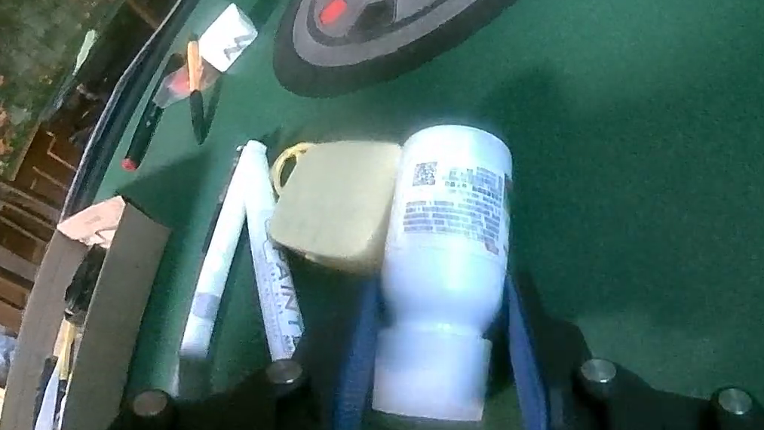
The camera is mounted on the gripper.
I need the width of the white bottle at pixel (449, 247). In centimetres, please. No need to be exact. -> approximately 3 centimetres
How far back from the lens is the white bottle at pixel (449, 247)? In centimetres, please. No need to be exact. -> approximately 11 centimetres
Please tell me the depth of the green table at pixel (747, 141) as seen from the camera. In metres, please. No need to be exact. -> approximately 0.12 metres
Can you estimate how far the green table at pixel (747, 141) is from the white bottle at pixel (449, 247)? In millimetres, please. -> approximately 92 millimetres
